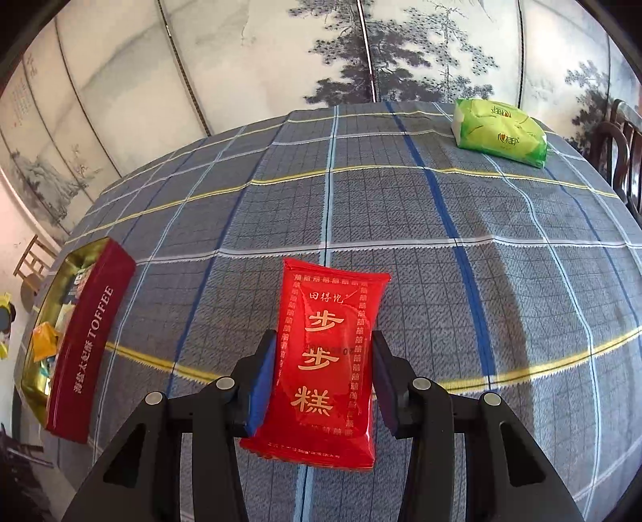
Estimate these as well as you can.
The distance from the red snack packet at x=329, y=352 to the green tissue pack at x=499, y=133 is 12.7 inches.
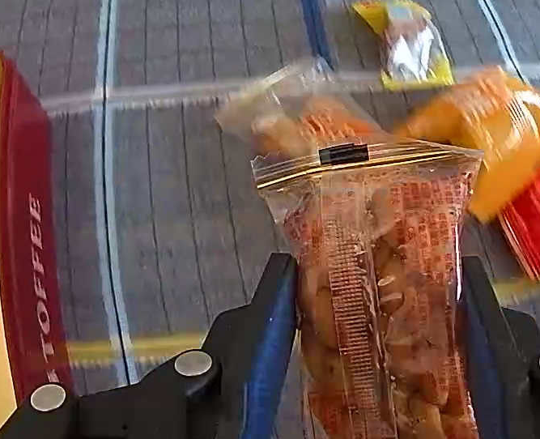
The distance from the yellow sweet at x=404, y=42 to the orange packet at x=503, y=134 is 2.5 inches.
